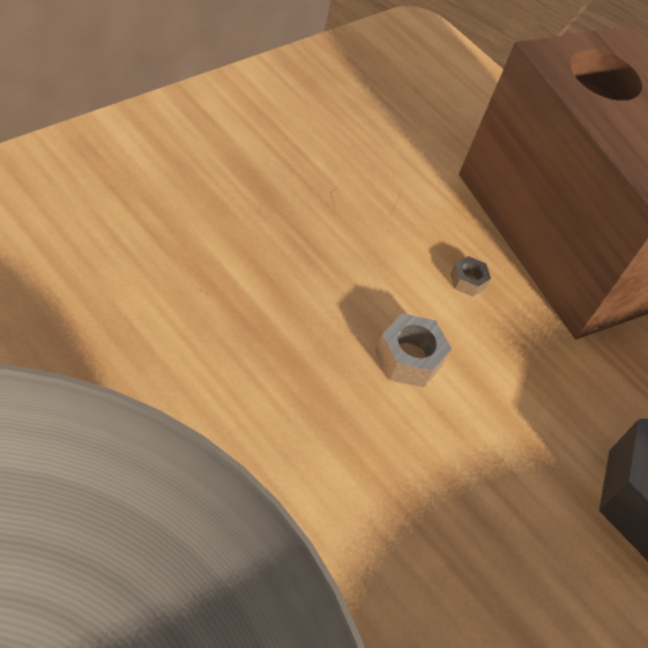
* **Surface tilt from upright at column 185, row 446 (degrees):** 10°
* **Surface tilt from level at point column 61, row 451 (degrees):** 54°
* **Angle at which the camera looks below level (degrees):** 53°
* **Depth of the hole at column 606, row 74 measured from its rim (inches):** 0.4 inches
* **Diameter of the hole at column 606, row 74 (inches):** 0.8 inches
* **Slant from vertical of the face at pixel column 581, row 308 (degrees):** 0°
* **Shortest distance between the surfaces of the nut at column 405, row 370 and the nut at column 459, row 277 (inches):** 0.8 inches
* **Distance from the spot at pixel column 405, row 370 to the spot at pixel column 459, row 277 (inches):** 1.5 inches
